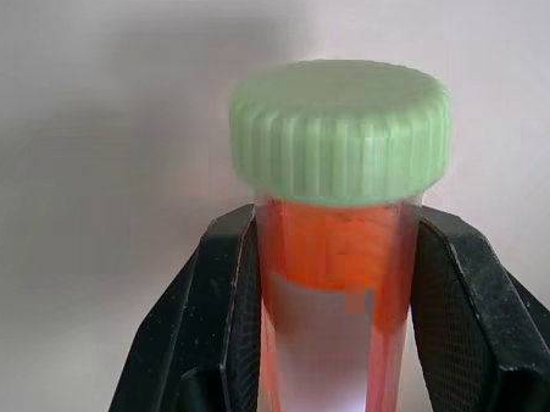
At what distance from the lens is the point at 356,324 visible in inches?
3.42

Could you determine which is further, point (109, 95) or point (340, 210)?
point (109, 95)

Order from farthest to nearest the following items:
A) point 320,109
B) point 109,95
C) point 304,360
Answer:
1. point 109,95
2. point 304,360
3. point 320,109

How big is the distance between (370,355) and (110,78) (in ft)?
0.296

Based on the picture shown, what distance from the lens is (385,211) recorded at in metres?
0.078

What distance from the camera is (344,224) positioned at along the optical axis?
7.7cm

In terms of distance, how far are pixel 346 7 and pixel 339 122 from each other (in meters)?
0.063

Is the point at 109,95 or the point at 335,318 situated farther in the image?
the point at 109,95

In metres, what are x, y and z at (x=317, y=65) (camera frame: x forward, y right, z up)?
(0.098, 0.009, 0.029)

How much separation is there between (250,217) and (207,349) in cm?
3.5

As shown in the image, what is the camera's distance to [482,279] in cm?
7.1

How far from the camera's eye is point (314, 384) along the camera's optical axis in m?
0.097

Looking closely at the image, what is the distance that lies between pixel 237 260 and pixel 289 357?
0.030 m

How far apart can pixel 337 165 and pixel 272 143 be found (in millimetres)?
11

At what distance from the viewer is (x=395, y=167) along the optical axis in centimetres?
7.0

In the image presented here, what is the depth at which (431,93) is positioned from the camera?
0.076 meters

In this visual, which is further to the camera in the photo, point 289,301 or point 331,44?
point 331,44

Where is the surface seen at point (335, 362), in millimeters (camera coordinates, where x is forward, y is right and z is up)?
(92, 11, -29)

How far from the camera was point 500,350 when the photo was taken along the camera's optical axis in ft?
0.203

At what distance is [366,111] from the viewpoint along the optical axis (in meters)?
0.070

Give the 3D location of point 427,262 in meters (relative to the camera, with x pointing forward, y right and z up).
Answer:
(0.085, 0.027, -0.010)

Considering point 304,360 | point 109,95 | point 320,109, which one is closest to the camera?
point 320,109

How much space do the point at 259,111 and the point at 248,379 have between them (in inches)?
1.68
